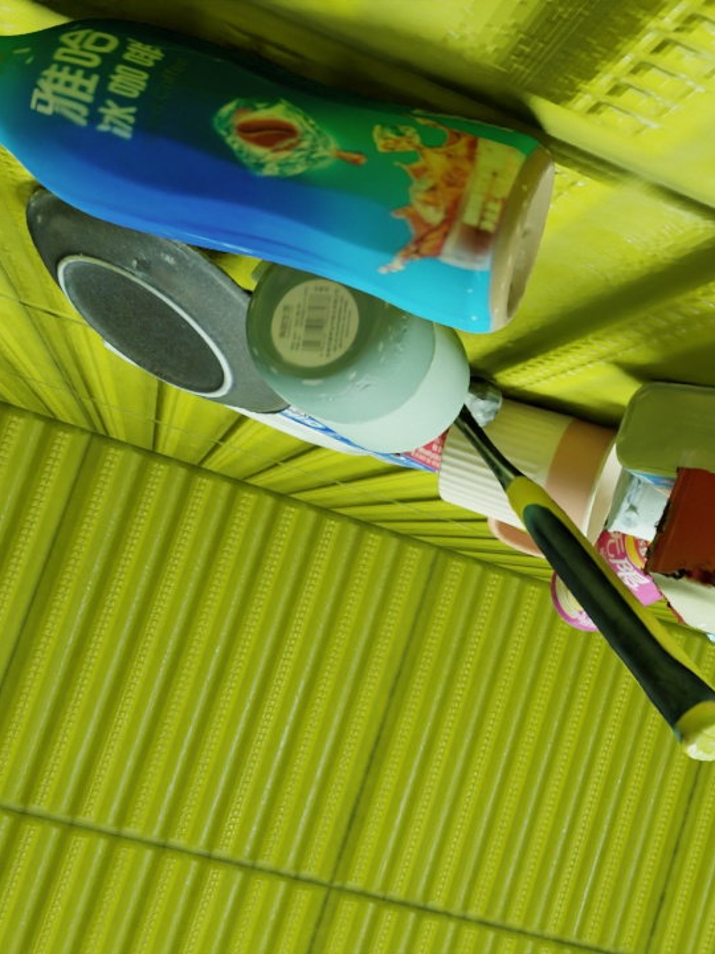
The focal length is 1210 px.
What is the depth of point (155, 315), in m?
0.67
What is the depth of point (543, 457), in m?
0.78
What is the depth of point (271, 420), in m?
0.93
